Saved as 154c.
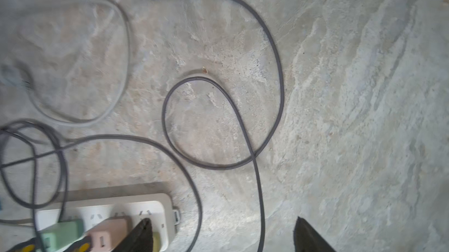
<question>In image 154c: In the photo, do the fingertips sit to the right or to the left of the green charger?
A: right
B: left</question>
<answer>A</answer>
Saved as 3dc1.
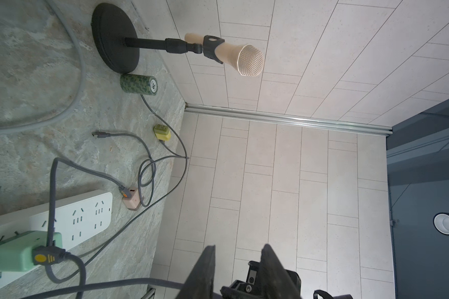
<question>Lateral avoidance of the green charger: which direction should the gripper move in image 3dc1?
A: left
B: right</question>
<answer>B</answer>
